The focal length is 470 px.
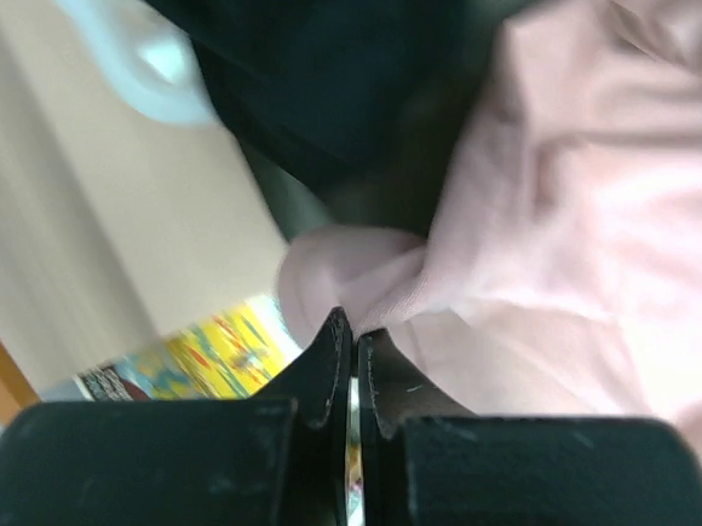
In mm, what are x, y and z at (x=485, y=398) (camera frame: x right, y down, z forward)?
(82, 82, 287)

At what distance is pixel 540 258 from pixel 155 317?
22.4cm

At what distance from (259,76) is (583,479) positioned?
0.443 ft

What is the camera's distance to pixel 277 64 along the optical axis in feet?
0.44

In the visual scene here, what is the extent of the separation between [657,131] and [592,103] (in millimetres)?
37

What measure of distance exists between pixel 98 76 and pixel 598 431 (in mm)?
292

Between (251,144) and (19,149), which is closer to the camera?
(251,144)

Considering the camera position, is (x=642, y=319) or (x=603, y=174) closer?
(x=603, y=174)

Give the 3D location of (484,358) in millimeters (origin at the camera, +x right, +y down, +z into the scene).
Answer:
(79, 56, 278)

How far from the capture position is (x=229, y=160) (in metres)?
0.25

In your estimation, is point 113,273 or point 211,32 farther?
point 113,273

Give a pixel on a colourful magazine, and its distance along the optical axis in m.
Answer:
(194,360), 0.306 m

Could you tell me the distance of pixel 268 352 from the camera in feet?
0.95

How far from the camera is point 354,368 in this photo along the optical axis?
9.8 centimetres

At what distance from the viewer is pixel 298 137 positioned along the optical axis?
0.528 feet

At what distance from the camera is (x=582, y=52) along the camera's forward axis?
0.23 metres

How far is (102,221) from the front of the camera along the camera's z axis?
0.902ft

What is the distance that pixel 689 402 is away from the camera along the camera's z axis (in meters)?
0.28
